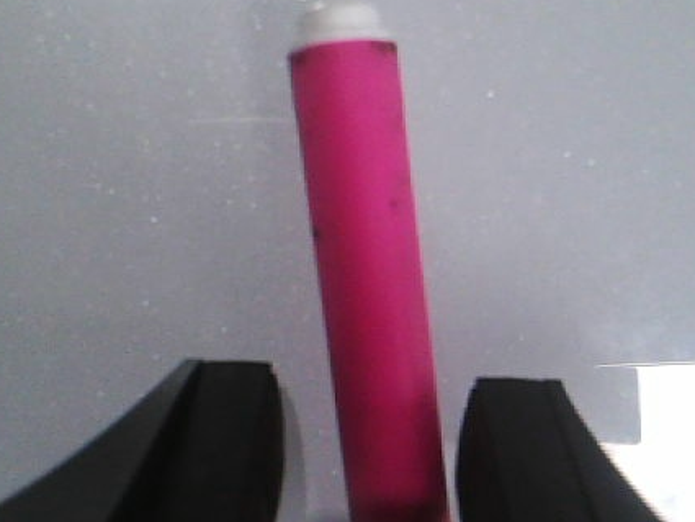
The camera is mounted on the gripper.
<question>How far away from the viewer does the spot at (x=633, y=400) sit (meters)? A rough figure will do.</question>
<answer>0.13 m</answer>
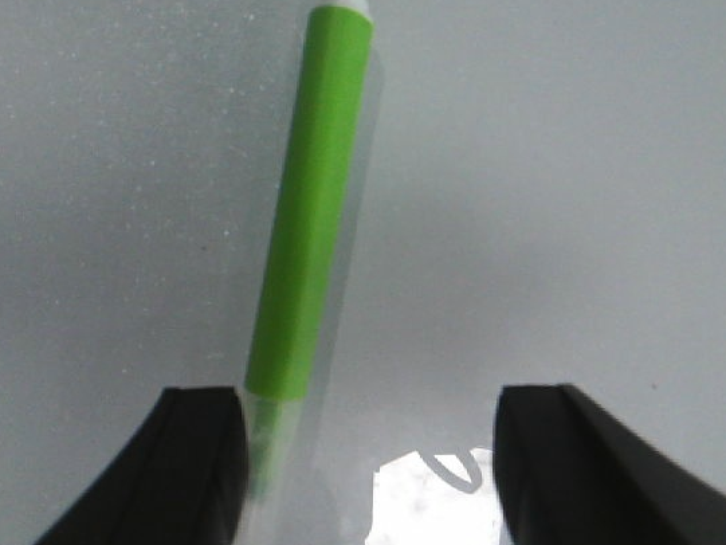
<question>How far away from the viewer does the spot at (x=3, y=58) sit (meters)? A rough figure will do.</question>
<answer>0.16 m</answer>
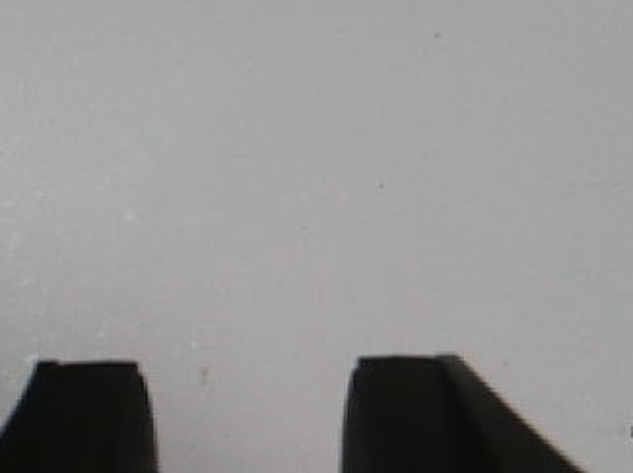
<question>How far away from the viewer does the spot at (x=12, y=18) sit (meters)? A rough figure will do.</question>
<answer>0.39 m</answer>
